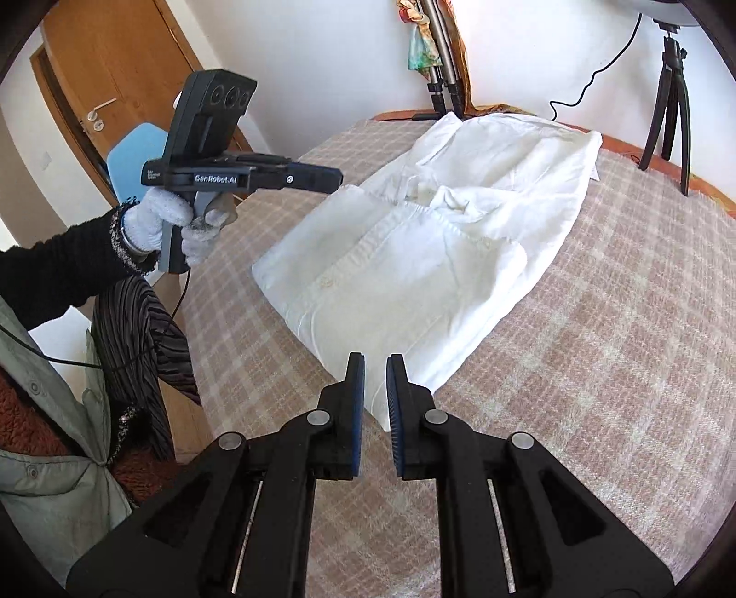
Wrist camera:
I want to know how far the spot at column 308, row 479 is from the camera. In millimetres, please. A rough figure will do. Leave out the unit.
55
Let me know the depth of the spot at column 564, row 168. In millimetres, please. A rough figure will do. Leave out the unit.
232
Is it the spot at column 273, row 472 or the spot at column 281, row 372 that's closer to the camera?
spot at column 273, row 472
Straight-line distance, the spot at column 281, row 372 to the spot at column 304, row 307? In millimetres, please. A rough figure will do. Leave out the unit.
64
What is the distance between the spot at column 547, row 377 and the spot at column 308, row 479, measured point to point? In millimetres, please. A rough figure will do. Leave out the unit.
153
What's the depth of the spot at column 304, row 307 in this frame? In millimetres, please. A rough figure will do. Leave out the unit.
237
